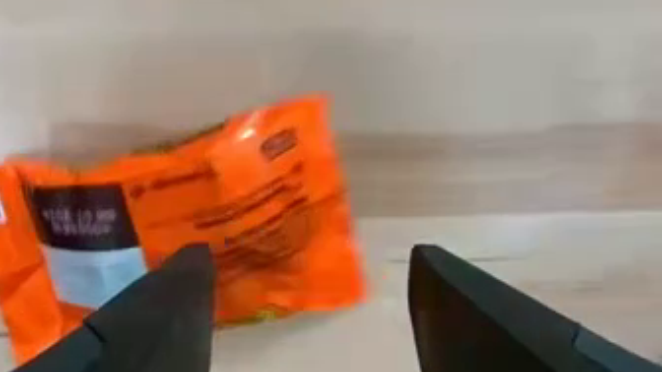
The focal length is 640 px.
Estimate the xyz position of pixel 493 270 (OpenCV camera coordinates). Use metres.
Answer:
(0.040, 0.021, 0.168)

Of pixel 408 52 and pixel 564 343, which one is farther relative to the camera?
pixel 408 52

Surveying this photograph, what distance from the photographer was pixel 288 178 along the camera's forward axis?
0.142 m

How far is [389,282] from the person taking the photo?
16.4 cm

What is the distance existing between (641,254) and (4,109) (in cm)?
16.2

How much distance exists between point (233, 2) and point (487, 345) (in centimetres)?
9.9

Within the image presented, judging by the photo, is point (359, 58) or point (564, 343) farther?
point (359, 58)

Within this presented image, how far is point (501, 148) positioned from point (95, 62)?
0.328 feet

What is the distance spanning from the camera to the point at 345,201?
0.151 meters

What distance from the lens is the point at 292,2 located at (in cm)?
14.8

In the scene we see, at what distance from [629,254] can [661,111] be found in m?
0.037

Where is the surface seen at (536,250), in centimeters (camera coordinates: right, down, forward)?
(5.1, 1.6, 16.8)

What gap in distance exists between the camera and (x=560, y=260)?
0.557 ft

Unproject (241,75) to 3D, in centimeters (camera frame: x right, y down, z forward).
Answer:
(-2.1, -2.6, 14.9)

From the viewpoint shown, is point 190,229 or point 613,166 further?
point 613,166

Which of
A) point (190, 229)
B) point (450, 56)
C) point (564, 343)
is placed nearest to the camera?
point (564, 343)

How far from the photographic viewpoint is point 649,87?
0.165m

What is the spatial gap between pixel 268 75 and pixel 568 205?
0.082 metres

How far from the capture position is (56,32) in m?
0.140

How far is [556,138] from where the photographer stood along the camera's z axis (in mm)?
164

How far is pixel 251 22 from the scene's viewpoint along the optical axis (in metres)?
0.147

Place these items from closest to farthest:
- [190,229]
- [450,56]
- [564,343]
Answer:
[564,343] < [190,229] < [450,56]
